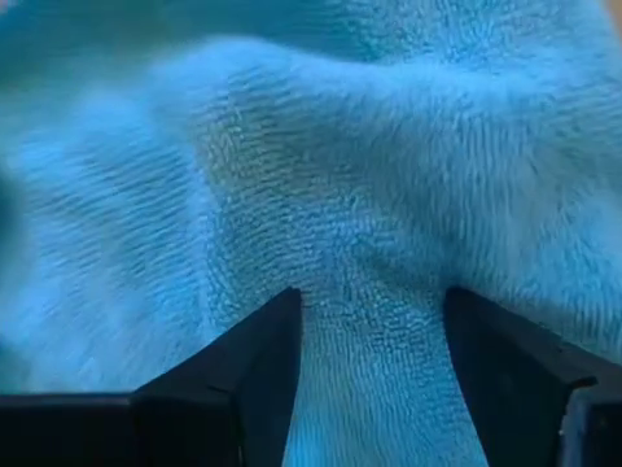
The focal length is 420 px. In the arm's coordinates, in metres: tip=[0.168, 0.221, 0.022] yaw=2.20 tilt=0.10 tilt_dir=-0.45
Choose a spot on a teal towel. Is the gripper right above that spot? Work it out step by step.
Teal towel: at (345, 195)
Spot straight below the gripper: (379, 299)
Error right in the picture ≈ -0.009 m
Error up in the picture ≈ 0.028 m
Picture right, in the arm's axes = (cos(yaw), sin(yaw)) = (cos(2.20), sin(2.20)) = (-0.589, 0.808)
Picture up, in the arm's axes = (-sin(yaw), cos(yaw)) = (-0.808, -0.589)
Move = error right * picture right + error up * picture up = -0.009 * (-0.589, 0.808) + 0.028 * (-0.808, -0.589) = (-0.017, -0.024) m
Target = tip + move = (0.168, 0.221) + (-0.017, -0.024) = (0.151, 0.197) m
Length of the move = sqrt((-0.017)^2 + (-0.024)^2) = 0.029 m
Lined up (within 0.02 m)? 0.029 >= 0.02, so no
